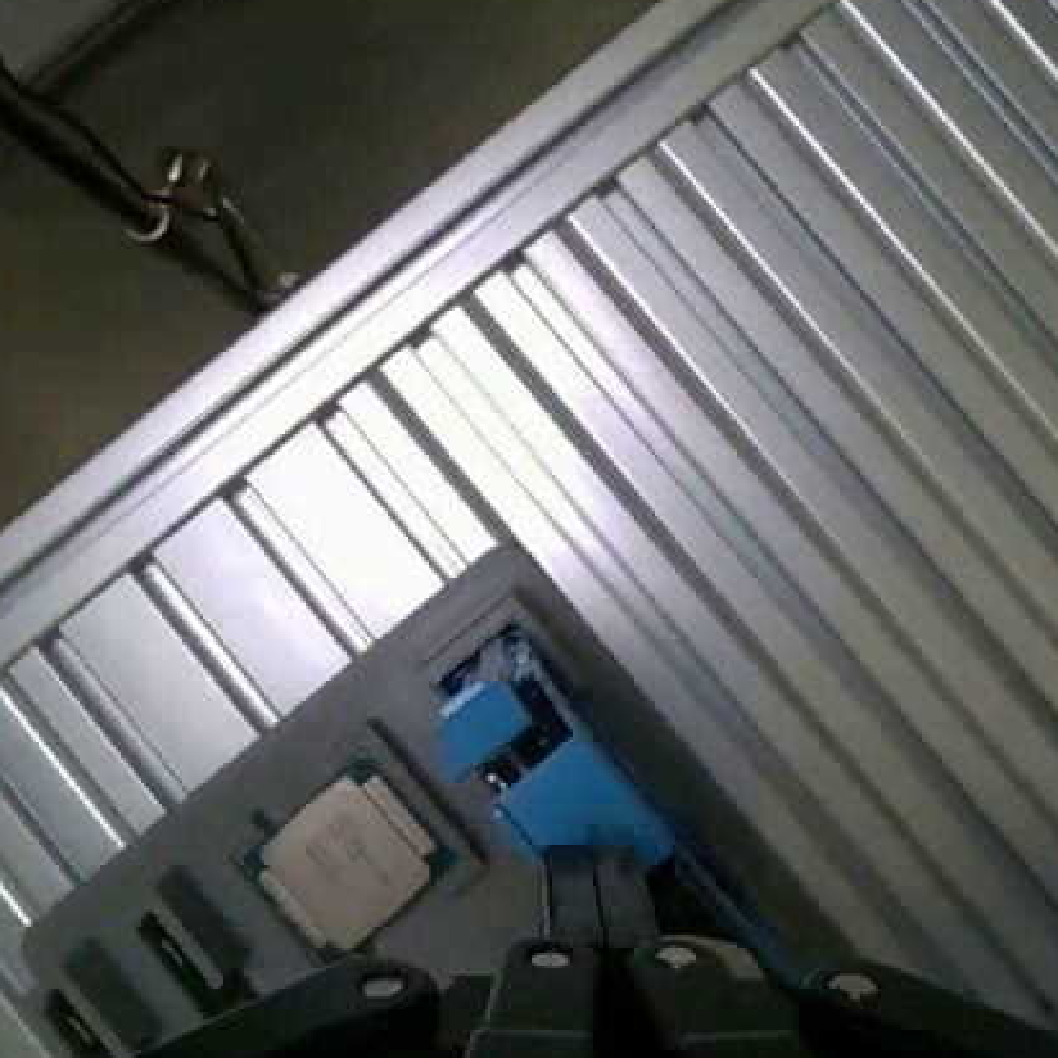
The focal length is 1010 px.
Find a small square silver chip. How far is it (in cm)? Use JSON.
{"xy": [345, 851], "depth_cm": 30.3}
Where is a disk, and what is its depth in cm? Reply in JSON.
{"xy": [550, 787], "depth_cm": 16.8}
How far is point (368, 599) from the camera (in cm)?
33.0
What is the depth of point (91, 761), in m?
0.33
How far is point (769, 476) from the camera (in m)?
0.33
